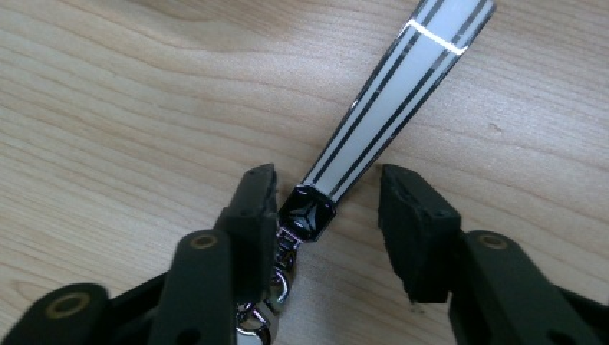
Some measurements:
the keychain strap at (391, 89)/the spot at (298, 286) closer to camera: the keychain strap at (391, 89)
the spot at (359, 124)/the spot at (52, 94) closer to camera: the spot at (359, 124)
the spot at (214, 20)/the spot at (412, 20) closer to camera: the spot at (412, 20)
